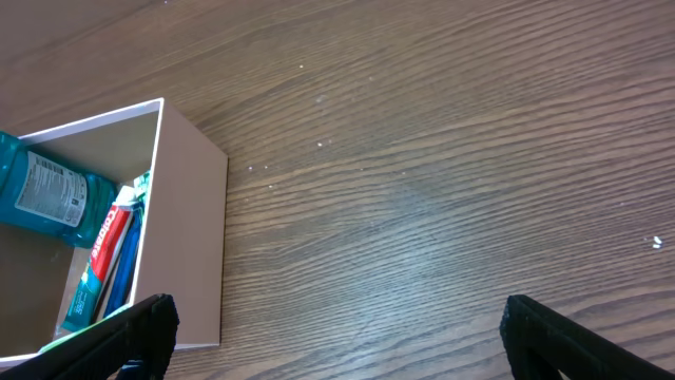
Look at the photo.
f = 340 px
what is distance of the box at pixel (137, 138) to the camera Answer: 0.323 meters.
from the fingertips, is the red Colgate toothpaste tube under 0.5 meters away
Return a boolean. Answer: True
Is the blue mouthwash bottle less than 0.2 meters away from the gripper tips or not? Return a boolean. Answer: False
